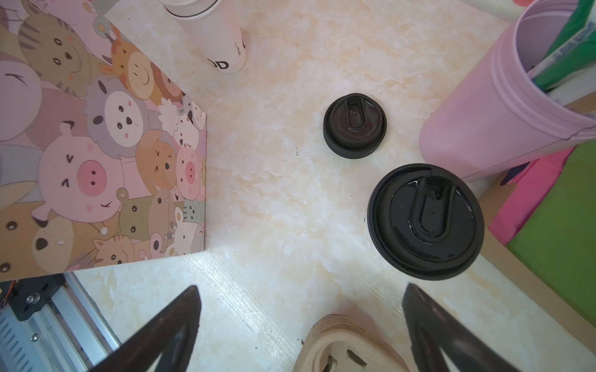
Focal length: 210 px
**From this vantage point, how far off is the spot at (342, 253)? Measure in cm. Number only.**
28.0

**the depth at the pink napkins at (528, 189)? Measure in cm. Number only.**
23.6

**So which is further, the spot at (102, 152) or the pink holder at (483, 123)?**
pink holder at (483, 123)

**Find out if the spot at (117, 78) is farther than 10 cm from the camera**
Yes.

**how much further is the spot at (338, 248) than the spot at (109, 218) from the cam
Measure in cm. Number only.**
11.5

